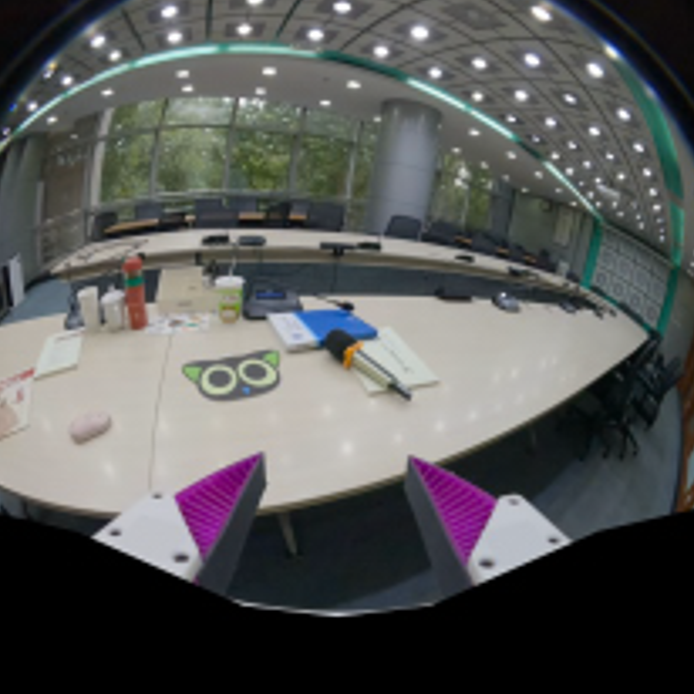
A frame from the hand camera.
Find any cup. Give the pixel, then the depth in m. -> 230,294, 0.81 m
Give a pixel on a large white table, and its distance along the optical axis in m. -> 466,385, 0.77 m
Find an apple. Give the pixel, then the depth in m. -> Apple not found
